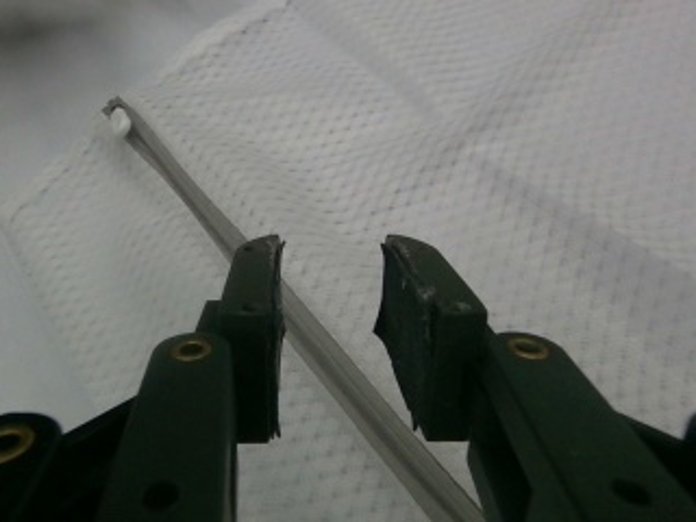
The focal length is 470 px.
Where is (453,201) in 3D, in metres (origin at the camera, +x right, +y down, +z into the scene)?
(0.043, -0.024, 0.198)

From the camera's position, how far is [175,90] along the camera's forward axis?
236mm

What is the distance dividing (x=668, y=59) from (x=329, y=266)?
6.78 inches

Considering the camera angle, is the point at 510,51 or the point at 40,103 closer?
the point at 510,51

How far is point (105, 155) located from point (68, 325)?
8.9 centimetres

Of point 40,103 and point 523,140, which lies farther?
point 40,103

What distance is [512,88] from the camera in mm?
218

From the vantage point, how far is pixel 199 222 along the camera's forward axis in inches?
8.01

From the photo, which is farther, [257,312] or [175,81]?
[175,81]

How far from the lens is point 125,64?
0.868ft

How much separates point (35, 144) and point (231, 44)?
0.121 m

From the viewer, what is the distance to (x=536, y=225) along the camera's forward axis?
0.189 metres

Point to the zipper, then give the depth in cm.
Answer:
(194, 201), 20.6 cm

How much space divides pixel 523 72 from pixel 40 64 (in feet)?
0.903

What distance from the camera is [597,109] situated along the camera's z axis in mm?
209

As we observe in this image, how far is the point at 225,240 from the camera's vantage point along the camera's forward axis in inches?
7.67

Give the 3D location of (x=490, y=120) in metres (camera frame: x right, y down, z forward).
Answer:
(0.061, -0.061, 0.212)

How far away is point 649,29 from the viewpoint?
22.3cm
